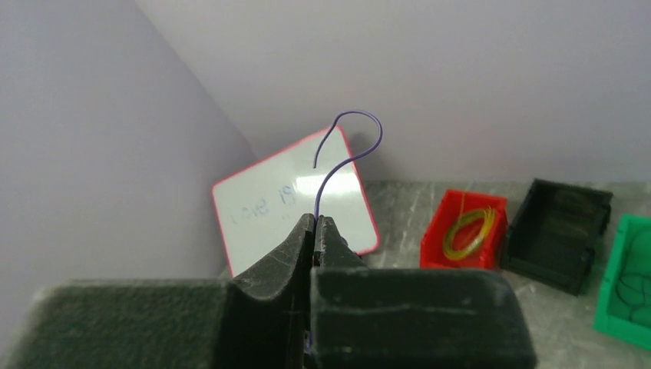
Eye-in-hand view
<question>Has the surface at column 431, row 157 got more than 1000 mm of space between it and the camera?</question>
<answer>no</answer>
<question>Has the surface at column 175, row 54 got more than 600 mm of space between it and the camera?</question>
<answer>yes</answer>
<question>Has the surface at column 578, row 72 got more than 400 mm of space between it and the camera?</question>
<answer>yes</answer>
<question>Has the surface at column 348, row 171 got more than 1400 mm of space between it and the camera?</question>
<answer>no</answer>
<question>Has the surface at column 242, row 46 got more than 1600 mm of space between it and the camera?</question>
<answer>no</answer>
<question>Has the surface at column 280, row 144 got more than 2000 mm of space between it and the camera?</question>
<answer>no</answer>
